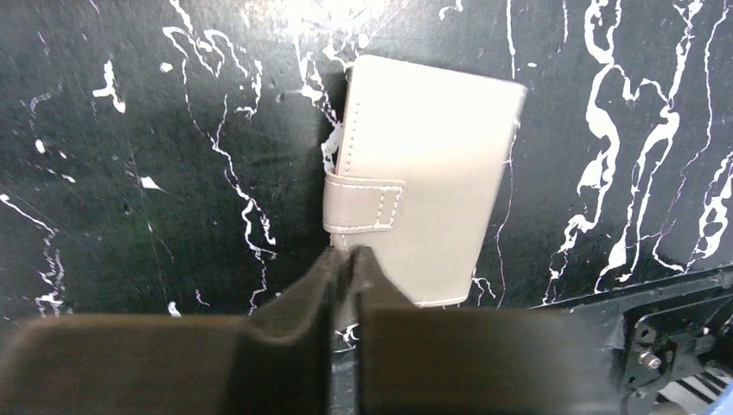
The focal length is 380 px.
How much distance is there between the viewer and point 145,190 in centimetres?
14.1

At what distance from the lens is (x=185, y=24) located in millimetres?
128

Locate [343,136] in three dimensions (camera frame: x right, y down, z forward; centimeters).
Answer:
(-0.9, -3.0, 14.7)

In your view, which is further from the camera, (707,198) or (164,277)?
(707,198)

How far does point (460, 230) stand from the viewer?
18.0 centimetres

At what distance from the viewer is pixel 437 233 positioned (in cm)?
17.6

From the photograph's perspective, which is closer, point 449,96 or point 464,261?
point 449,96

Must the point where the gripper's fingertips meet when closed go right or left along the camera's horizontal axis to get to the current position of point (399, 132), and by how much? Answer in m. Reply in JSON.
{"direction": "right", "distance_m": 0.021}

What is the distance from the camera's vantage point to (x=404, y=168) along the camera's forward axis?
0.522ft

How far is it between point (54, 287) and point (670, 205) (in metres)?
0.318

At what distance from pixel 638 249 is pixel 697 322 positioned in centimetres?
10.1

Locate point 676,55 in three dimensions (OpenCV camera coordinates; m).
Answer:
(0.158, -0.080, 0.190)

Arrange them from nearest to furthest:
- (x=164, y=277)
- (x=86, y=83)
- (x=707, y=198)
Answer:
(x=86, y=83) → (x=164, y=277) → (x=707, y=198)

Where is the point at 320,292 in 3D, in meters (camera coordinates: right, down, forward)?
(-0.012, 0.020, 0.094)

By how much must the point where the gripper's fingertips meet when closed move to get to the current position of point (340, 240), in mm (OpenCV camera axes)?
(-4, -5, 11)

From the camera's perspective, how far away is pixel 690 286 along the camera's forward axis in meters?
0.258

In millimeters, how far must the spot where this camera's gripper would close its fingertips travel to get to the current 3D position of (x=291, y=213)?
32

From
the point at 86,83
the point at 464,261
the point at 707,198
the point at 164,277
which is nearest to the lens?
the point at 86,83

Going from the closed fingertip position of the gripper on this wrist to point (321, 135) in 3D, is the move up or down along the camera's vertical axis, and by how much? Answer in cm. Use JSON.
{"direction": "up", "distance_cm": 4.9}

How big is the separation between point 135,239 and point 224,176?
0.043 metres

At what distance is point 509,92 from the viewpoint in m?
0.164

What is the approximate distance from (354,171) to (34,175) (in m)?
0.114

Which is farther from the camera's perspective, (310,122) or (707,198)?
(707,198)

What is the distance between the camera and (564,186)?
0.197m

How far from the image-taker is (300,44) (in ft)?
0.459

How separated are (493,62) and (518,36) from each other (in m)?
0.016

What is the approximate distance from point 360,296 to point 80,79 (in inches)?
4.71
